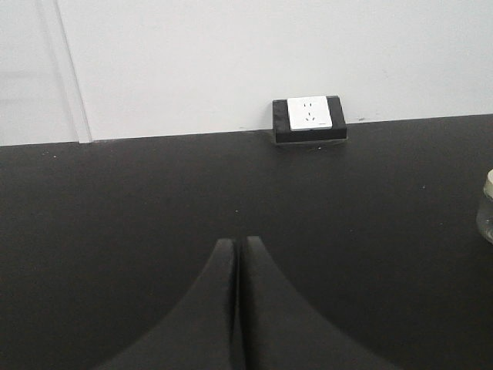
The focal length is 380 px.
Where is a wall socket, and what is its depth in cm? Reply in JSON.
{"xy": [309, 112], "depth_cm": 80.3}
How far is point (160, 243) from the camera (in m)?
0.50
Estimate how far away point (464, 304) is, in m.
0.38
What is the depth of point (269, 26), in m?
0.77
